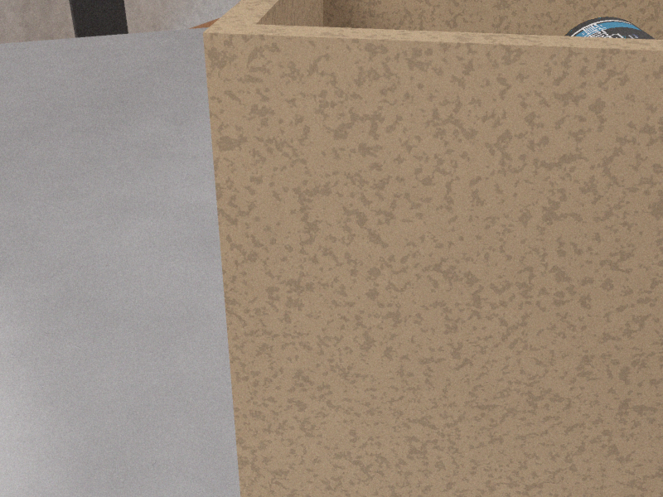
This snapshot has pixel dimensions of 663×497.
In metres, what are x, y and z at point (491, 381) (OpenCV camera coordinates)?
(0.063, 0.053, 0.278)

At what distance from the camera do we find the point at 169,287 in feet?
1.619

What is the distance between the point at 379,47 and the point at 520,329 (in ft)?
0.386

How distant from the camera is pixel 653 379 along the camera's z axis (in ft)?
0.880

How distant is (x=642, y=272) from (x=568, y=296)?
0.086 ft

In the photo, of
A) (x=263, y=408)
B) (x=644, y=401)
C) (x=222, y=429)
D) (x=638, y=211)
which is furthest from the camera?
(x=222, y=429)

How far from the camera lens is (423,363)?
0.278m

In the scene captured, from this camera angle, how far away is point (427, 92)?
22.3 cm

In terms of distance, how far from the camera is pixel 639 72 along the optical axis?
0.212 metres

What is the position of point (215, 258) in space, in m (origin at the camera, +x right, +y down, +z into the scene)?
(-0.088, 0.007, 0.529)

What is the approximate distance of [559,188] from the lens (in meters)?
0.234

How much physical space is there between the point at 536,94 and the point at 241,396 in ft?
0.558

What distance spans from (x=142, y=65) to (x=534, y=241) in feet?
2.741

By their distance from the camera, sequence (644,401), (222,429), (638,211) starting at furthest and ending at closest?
1. (222,429)
2. (644,401)
3. (638,211)

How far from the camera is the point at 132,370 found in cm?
41.7

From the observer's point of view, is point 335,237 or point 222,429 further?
point 222,429

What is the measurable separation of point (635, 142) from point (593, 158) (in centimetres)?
1.3

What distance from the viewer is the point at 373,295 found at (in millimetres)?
264

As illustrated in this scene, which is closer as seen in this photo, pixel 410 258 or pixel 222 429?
pixel 410 258

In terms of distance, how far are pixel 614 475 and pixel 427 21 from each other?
251 mm

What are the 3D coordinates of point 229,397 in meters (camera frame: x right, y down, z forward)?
(-0.058, 0.084, 0.398)

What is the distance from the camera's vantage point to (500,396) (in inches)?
11.07

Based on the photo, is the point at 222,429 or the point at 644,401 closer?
the point at 644,401
